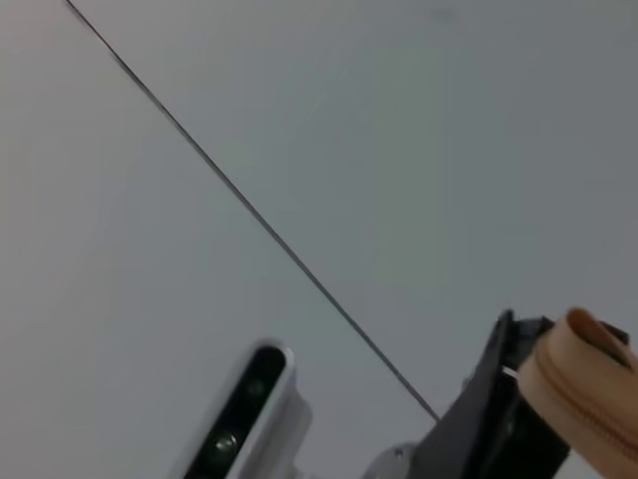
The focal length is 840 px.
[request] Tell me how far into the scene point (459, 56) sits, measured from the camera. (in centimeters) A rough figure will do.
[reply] 68 centimeters
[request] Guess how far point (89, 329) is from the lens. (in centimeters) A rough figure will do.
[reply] 72 centimeters
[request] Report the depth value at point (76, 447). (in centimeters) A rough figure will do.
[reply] 73 centimeters
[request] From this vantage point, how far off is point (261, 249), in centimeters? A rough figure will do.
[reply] 71 centimeters
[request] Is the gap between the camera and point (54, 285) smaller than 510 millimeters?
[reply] No
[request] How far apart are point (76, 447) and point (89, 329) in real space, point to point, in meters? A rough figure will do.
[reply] 0.10 meters
